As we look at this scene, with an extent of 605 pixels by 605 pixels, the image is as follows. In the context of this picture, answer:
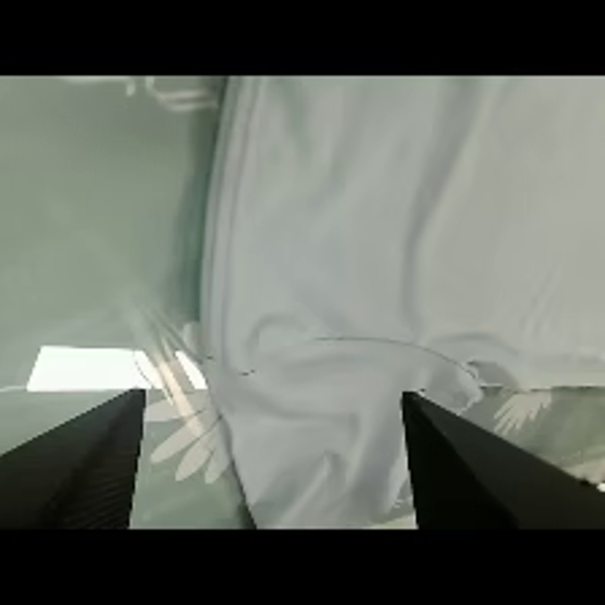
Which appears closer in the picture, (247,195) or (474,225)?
(247,195)

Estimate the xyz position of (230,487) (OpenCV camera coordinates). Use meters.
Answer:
(-0.027, 0.091, 0.339)

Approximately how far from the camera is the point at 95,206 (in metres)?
0.214

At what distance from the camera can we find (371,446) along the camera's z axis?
1.329ft

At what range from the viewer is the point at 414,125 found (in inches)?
11.41

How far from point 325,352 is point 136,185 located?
14.4cm

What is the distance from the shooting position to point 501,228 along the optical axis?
37.4 cm

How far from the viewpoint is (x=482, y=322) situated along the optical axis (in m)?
0.416

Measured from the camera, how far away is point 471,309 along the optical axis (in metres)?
0.398

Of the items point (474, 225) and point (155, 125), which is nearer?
point (155, 125)

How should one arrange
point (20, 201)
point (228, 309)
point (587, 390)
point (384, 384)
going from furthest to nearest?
1. point (587, 390)
2. point (384, 384)
3. point (228, 309)
4. point (20, 201)

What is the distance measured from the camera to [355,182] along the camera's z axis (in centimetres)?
28.4

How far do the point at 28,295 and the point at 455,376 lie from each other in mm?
295

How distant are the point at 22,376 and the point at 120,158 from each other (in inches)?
3.31

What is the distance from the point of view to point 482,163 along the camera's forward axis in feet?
1.095

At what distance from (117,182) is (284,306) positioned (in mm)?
105

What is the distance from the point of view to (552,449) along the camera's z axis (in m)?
0.642

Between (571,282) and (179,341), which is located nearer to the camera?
(179,341)

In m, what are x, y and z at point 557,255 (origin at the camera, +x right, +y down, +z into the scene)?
(0.185, -0.039, 0.436)

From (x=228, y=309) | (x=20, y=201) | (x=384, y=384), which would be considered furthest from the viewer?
(x=384, y=384)

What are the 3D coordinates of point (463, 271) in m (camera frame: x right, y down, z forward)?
(0.104, -0.024, 0.371)

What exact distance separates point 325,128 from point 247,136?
38mm

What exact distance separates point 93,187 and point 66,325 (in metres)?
0.051
